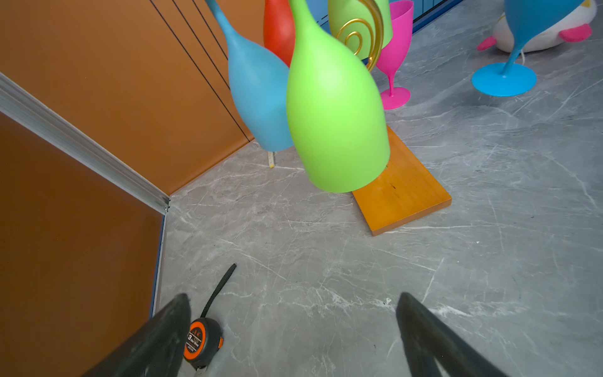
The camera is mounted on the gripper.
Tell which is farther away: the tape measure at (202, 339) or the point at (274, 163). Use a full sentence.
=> When the tape measure at (202, 339) and the point at (274, 163) are compared by camera distance, the farther is the point at (274, 163).
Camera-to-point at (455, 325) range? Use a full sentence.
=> The point at (455, 325) has a depth from the camera of 0.242 m.
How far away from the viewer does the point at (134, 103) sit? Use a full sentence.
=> In this image, the depth of the point at (134, 103) is roughly 0.525 m.
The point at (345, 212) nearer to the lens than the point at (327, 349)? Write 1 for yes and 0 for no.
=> 0
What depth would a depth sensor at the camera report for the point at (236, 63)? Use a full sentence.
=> Looking through the camera, the point at (236, 63) is about 0.210 m away.
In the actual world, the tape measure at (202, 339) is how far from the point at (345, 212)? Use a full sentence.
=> The real-world distance between the tape measure at (202, 339) and the point at (345, 212) is approximately 0.293 m.
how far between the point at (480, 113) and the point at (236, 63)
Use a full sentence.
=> distance from the point at (480, 113) to the point at (236, 63) is roughly 0.428 m
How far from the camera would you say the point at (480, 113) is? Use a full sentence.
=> The photo places the point at (480, 113) at a depth of 0.381 m.
